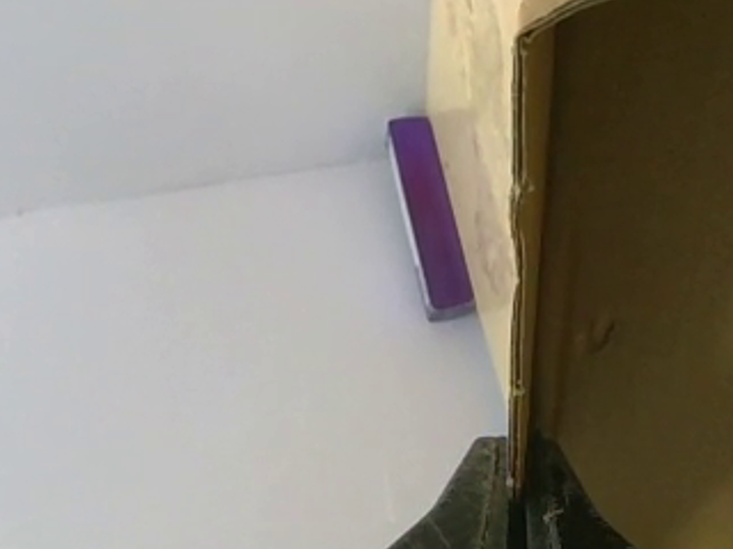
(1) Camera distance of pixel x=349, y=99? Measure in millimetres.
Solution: About 853 mm.
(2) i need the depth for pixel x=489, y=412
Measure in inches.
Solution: Maybe 32.1 in.
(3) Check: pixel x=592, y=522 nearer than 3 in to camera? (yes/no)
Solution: No
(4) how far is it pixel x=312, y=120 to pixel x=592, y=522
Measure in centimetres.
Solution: Straight line: 79.4 cm.
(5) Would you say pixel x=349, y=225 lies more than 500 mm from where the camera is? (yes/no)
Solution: Yes
